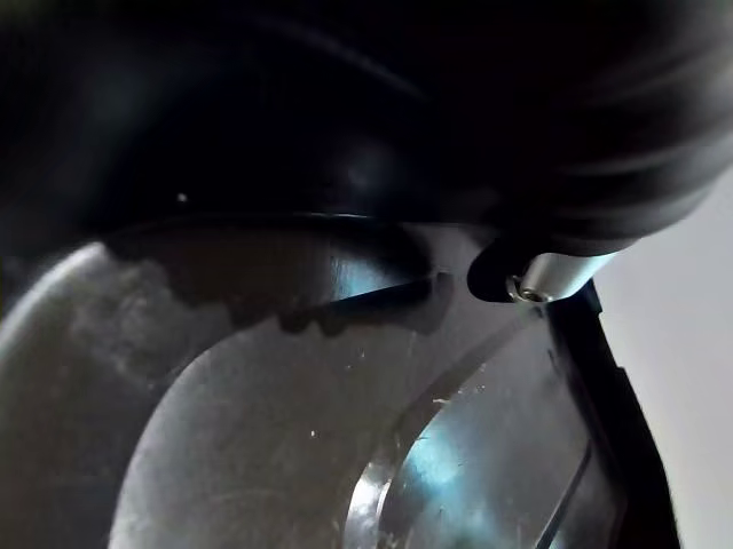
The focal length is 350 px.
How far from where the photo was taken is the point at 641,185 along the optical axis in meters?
0.083

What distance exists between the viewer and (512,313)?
0.159 m

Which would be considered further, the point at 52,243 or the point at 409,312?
the point at 409,312

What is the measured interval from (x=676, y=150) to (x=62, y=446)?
15.5cm

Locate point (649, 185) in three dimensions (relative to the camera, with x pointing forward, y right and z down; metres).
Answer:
(0.082, 0.065, -0.024)

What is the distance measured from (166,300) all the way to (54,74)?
0.158ft

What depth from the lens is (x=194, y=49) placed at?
64mm

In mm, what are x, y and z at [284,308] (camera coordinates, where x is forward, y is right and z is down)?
(98, -25, 6)

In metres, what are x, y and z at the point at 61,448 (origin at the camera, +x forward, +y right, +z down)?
(0.083, -0.075, 0.039)

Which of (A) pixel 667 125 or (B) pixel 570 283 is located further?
(B) pixel 570 283

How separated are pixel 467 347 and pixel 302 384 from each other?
6.9 cm

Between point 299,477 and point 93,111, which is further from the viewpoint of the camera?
point 299,477

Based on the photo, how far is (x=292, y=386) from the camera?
98mm

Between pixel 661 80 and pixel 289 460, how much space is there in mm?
120

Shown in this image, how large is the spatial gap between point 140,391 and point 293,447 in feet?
0.135

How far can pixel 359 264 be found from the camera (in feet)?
0.347

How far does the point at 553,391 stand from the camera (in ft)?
0.665

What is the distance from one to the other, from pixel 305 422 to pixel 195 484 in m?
0.029

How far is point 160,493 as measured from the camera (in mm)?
81

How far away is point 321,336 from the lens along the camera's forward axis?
103 mm

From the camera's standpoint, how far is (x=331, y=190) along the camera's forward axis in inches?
3.76
